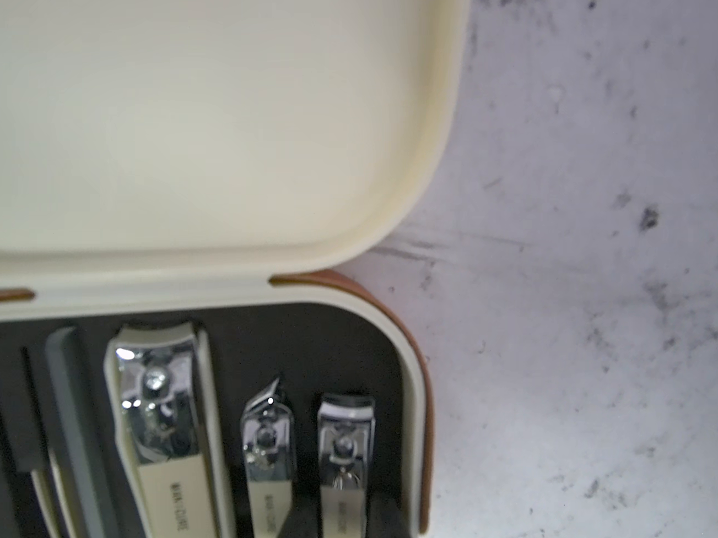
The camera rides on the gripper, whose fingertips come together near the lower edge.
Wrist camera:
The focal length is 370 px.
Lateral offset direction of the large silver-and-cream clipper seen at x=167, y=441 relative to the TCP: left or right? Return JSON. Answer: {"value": "left"}
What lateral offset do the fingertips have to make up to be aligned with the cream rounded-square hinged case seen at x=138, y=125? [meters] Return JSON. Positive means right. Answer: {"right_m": -0.035}
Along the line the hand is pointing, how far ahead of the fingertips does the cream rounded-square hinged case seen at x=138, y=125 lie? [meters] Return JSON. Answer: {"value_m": 0.007}
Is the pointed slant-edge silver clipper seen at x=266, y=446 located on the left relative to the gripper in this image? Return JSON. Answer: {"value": true}
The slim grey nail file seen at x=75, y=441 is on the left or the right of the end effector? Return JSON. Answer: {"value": "left"}
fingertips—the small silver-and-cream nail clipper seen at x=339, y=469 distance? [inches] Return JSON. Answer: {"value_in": 0.7}
